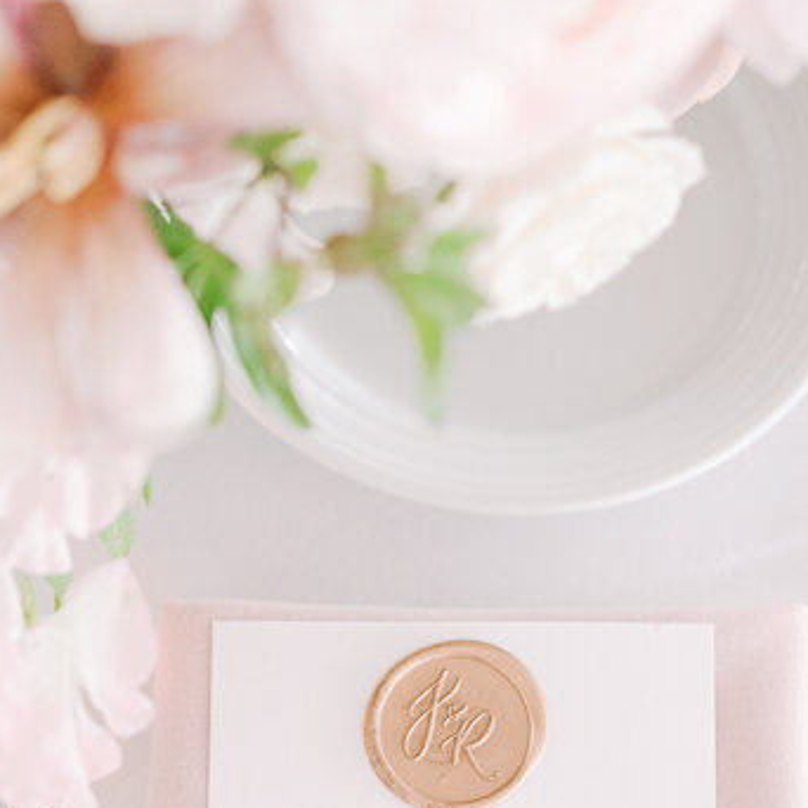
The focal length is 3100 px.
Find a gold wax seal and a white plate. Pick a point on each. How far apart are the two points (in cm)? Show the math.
Gold wax seal: pixel (454, 726), depth ~ 63.1 cm
White plate: pixel (622, 336), depth ~ 65.8 cm
Gap in the image plane ~ 8.9 cm
Depth gap = 65.8 - 63.1 = 2.7 cm
Distance = sqrt(gap in the image plane**2 + depth gap**2) = sqrt(8.9**2 + 2.7**2) = 9.3 cm
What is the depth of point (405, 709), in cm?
63.2
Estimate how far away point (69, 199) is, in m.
0.448
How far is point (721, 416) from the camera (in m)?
0.645
